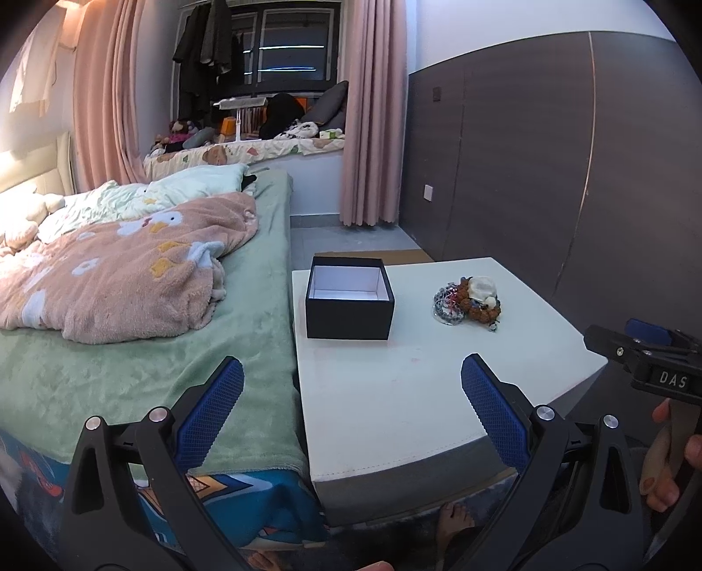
[request] depth check: the surface at (270,149) beyond the open black box at pixel (350,302)?
[reply] Yes
[request] distance from camera to the white table at pixel (395,395)? Reply in plain English.
[reply] Approximately 0.265 m.
[request] Could you tell me how far apart the bed at pixel (132,352) and the open black box at pixel (350,302) really are? Reply in plain English.
[reply] Approximately 0.314 m.
[request] How far away from the viewer does the pink blanket at pixel (119,272) sit? Reply in plain English.
[reply] 0.300 m, roughly.
